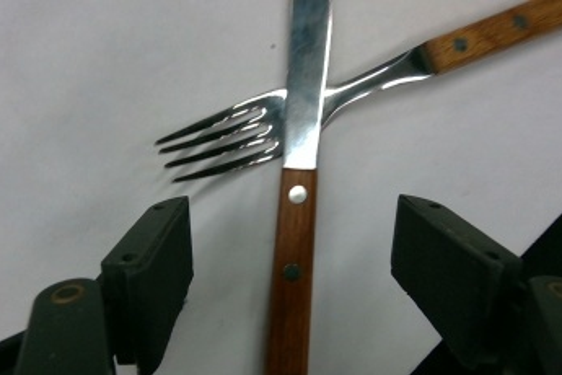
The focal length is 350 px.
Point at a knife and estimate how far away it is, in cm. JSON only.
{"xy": [310, 30], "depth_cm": 13.5}
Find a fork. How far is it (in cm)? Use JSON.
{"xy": [250, 119], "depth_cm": 13.2}
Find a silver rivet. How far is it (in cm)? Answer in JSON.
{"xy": [297, 191], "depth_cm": 12.9}
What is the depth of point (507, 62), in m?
0.144
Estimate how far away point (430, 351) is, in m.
0.139
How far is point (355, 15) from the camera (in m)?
0.138
